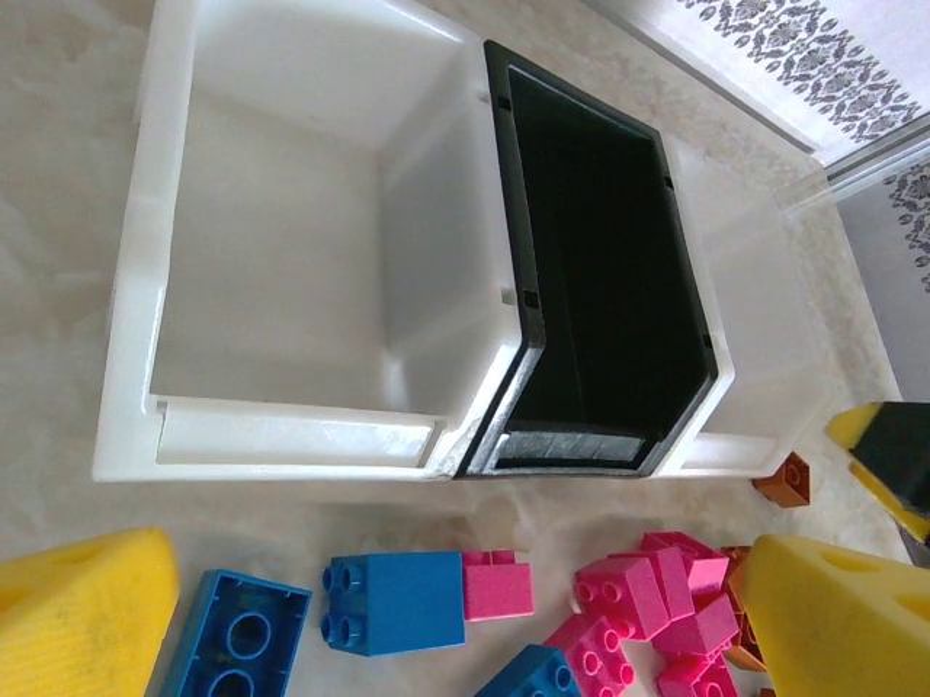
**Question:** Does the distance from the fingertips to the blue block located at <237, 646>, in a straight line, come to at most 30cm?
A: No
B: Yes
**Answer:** B

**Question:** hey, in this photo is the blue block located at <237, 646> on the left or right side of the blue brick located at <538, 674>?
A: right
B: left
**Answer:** B

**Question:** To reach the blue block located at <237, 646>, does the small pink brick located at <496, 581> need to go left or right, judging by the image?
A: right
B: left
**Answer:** B

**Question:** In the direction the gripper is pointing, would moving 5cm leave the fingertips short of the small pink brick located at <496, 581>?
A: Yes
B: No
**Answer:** A

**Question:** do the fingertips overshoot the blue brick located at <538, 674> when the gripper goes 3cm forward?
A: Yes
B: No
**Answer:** B

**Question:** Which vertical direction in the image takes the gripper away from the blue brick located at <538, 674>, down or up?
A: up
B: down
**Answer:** A

